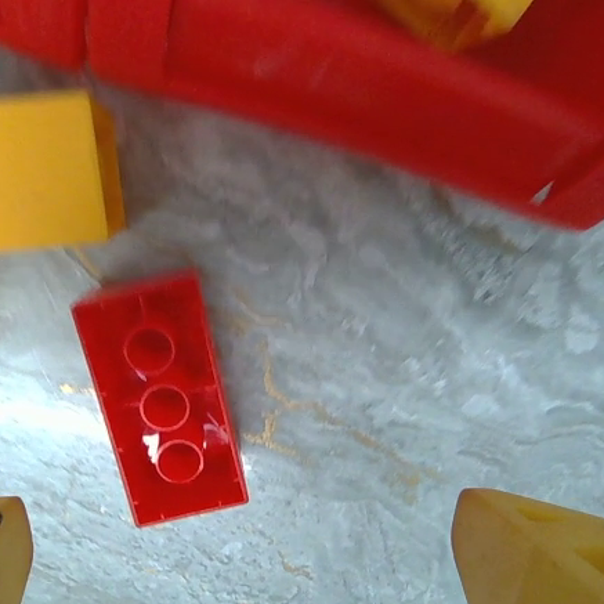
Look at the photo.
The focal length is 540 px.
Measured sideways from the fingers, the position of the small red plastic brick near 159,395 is 2.1 cm left.
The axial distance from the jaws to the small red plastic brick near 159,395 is 5.0 cm.
